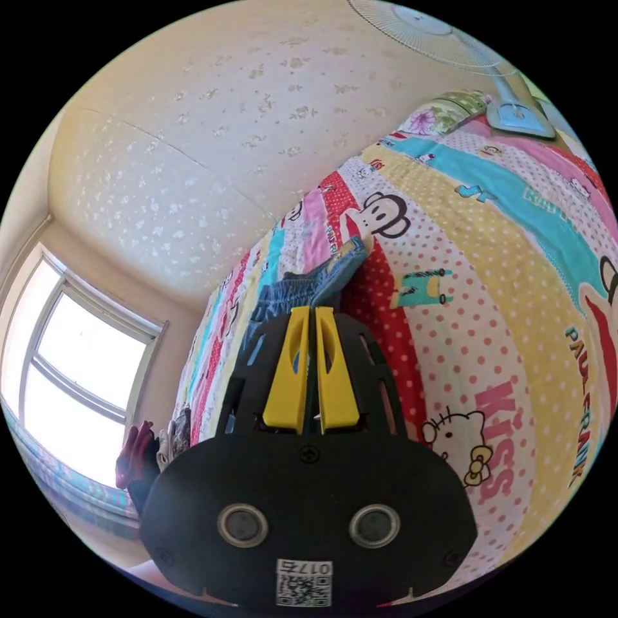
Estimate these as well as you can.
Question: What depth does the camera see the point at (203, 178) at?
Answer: Approx. 0.608m

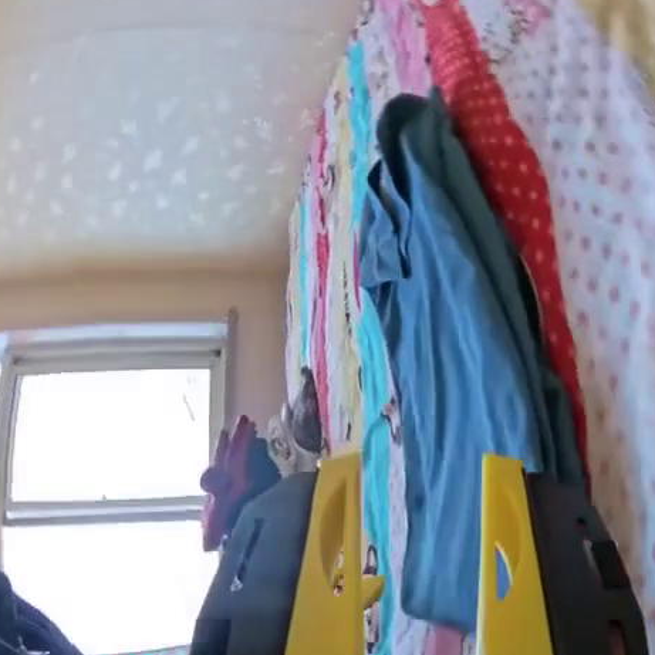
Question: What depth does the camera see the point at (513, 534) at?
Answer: Approx. 0.072m

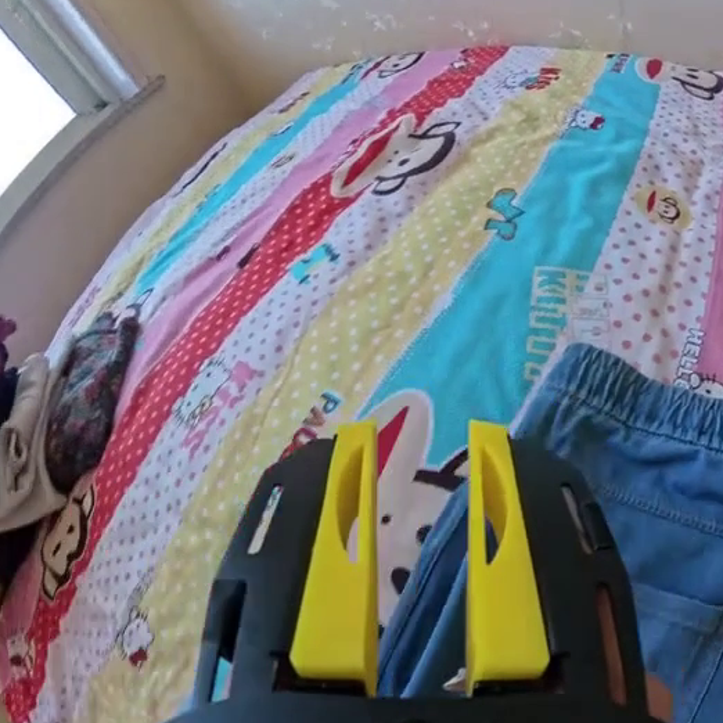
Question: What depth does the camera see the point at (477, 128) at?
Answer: Approx. 0.465m

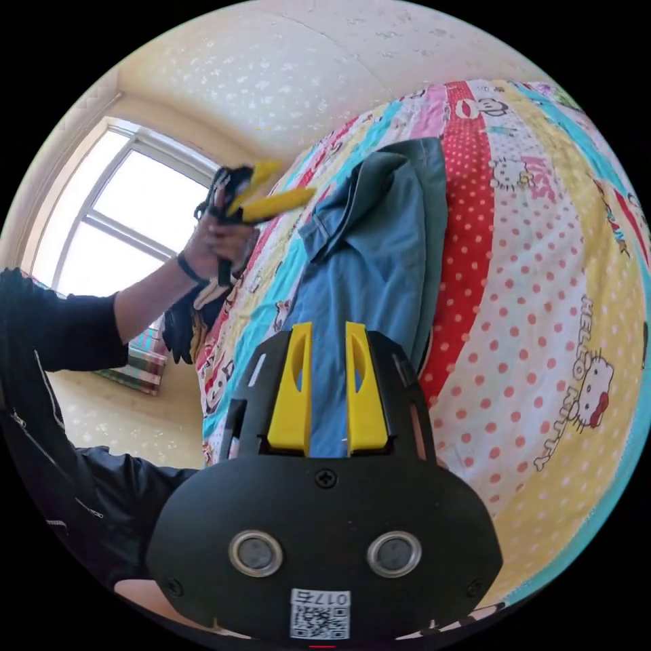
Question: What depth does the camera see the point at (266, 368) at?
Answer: Approx. 0.084m

